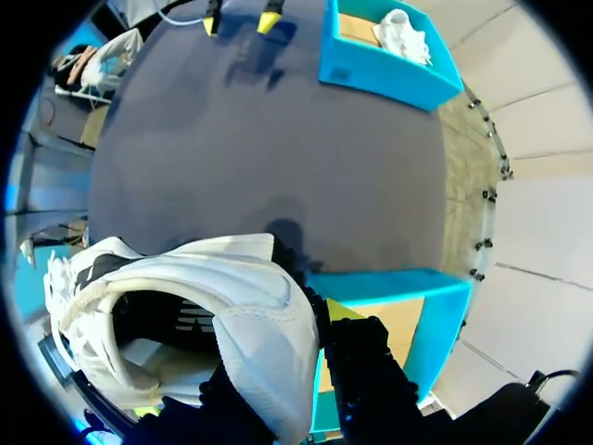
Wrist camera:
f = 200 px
[INFO] point [385, 314] depth value: 39.0 cm.
[INFO] depth excess of point [475, 220] over point [337, 157]: 98.4 cm.
[INFO] viewer distance to point [398, 158]: 37.4 cm.
[INFO] depth to point [197, 191]: 32.6 cm.
